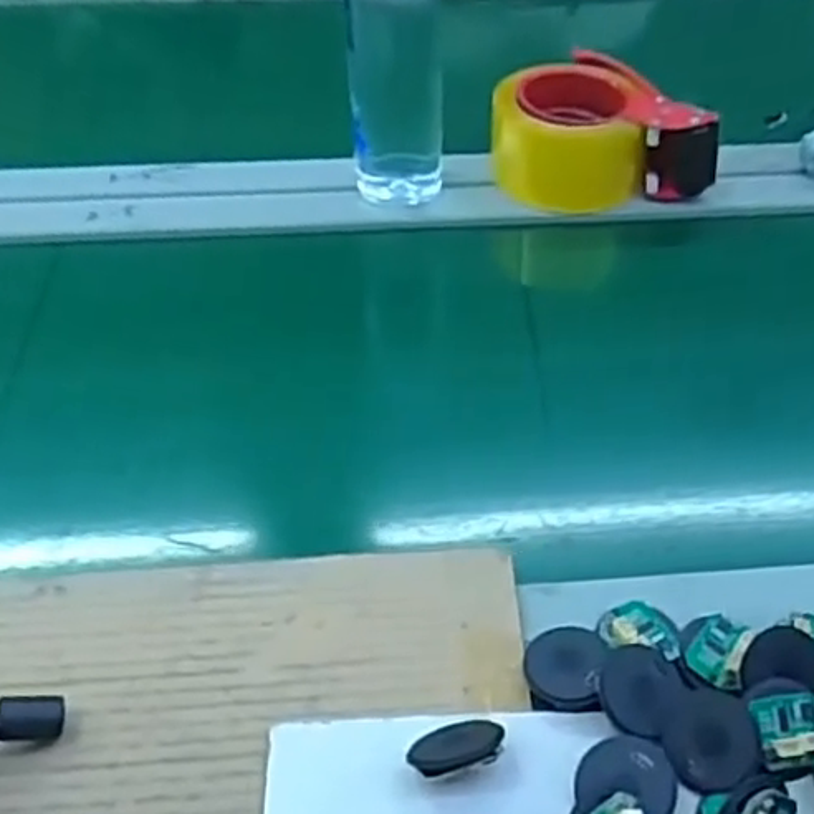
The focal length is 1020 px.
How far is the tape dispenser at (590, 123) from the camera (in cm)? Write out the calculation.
Opposite edges: (492, 132), (719, 132)
Real span ≈ 16.0 cm
Span in the image = 719 − 492 = 227 px
Depth = focal length × real span / span in the image = 1020 × 16.0 / 227 = 71.9 cm
